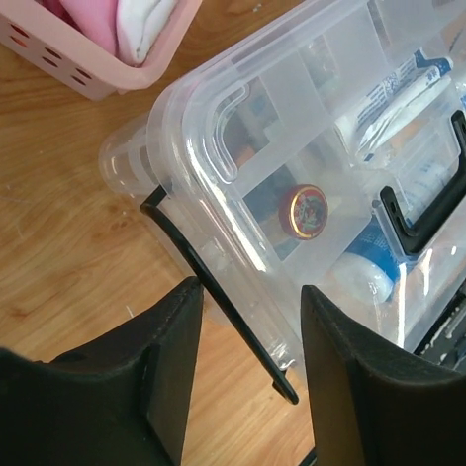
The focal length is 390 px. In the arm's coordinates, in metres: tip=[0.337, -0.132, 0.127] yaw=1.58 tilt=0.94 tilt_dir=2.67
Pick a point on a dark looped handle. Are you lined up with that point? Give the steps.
Dark looped handle: pixel (414, 236)
Going straight down, the gripper lands at: (249, 289)
Error right in the picture: about 0.086 m
Error up in the picture: about 0.019 m
Picture right, in the arm's axes = (cos(yaw), sin(yaw)) = (cos(1.58), sin(1.58)) = (-0.009, 1.000)
Picture up, in the arm's axes = (-sin(yaw), cos(yaw)) = (-1.000, -0.009)
Move = error right * picture right + error up * picture up = 0.086 * (-0.009, 1.000) + 0.019 * (-1.000, -0.009) = (-0.020, 0.086) m
New position = tip + move = (0.337, -0.132) + (-0.020, 0.086) = (0.317, -0.046) m
Distance to move = sqrt((-0.020)^2 + 0.086^2) = 0.088 m
Lined up (within 0.02 m)? 0.088 >= 0.02, so no
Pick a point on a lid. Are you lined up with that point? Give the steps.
Lid: pixel (356, 131)
Going straight down, the gripper lands at: (249, 289)
Error right in the picture: about 0.049 m
Error up in the picture: about 0.066 m
Picture right, in the arm's axes = (cos(yaw), sin(yaw)) = (cos(1.58), sin(1.58)) = (-0.009, 1.000)
Picture up, in the arm's axes = (-sin(yaw), cos(yaw)) = (-1.000, -0.009)
Move = error right * picture right + error up * picture up = 0.049 * (-0.009, 1.000) + 0.066 * (-1.000, -0.009) = (-0.066, 0.048) m
New position = tip + move = (0.337, -0.132) + (-0.066, 0.048) = (0.271, -0.084) m
Distance to move = sqrt((-0.066)^2 + 0.048^2) = 0.082 m
Lined up (within 0.02 m)? 0.082 >= 0.02, so no
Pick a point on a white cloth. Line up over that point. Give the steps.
White cloth: pixel (142, 19)
Going straight down, the gripper lands at: (249, 289)
Error right in the picture: about -0.028 m
Error up in the picture: about 0.114 m
Picture right, in the arm's axes = (cos(yaw), sin(yaw)) = (cos(1.58), sin(1.58)) = (-0.009, 1.000)
Picture up, in the arm's axes = (-sin(yaw), cos(yaw)) = (-1.000, -0.009)
Move = error right * picture right + error up * picture up = -0.028 * (-0.009, 1.000) + 0.114 * (-1.000, -0.009) = (-0.114, -0.029) m
New position = tip + move = (0.337, -0.132) + (-0.114, -0.029) = (0.223, -0.161) m
Distance to move = sqrt((-0.114)^2 + (-0.029)^2) = 0.118 m
Lined up already (within 0.02 m)? 0.118 >= 0.02, so no
